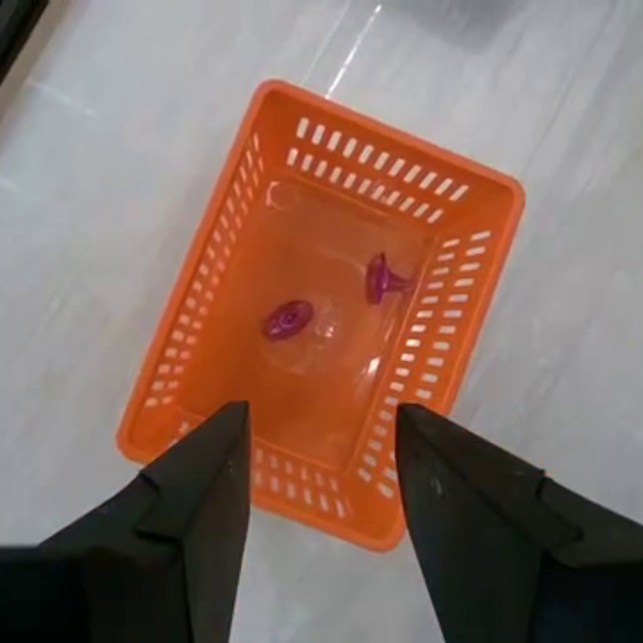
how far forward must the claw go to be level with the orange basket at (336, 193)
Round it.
~18 cm
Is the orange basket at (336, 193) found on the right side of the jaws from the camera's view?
yep
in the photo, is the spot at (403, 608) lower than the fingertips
yep
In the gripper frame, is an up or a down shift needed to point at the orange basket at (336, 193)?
up
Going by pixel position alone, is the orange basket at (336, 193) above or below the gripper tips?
above
